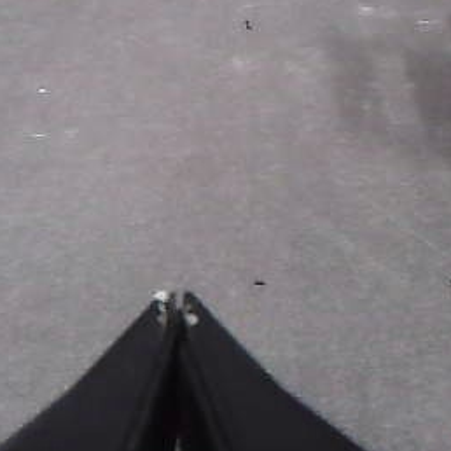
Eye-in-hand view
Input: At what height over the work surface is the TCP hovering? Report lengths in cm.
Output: 11.9 cm
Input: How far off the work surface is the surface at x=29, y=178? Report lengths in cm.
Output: 0.0 cm
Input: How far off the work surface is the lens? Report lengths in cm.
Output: 21.4 cm
